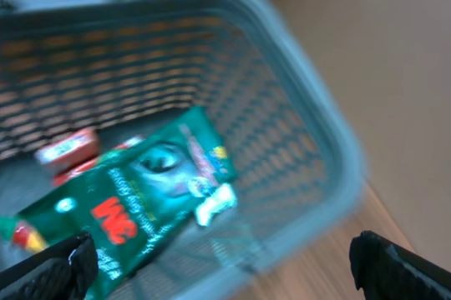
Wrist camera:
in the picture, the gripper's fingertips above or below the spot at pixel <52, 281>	above
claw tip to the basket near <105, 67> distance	30.5cm
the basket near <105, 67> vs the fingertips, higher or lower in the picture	higher
